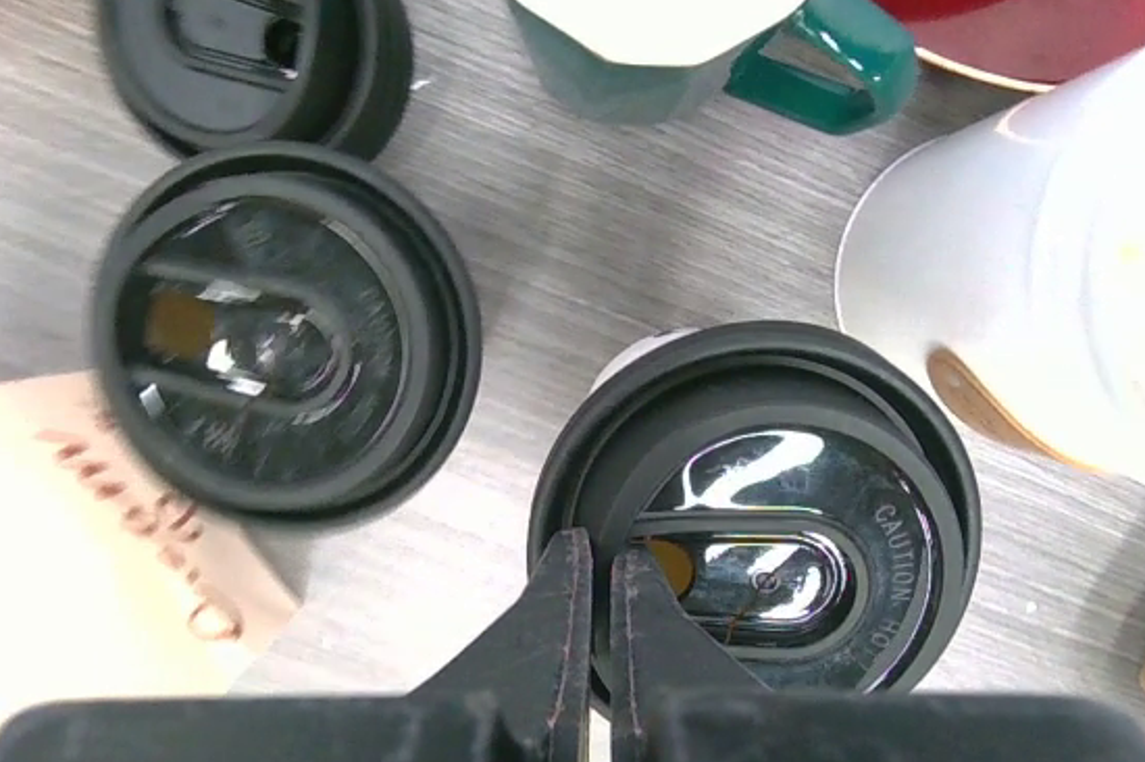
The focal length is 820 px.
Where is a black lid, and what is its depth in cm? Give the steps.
Location: (242, 53)
Opposite edges: (107, 61), (411, 61)
Apparent span = 411 - 107 = 304 px
Actual span: about 8.8 cm
Distance from the camera = focal length * actual span / apparent span = 820 * 8.8 / 304 = 23.7 cm
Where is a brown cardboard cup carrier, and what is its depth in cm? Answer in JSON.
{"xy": [98, 588], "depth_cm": 23.2}
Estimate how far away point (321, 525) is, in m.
0.190
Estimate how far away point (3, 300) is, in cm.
28.5
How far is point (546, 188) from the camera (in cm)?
28.7
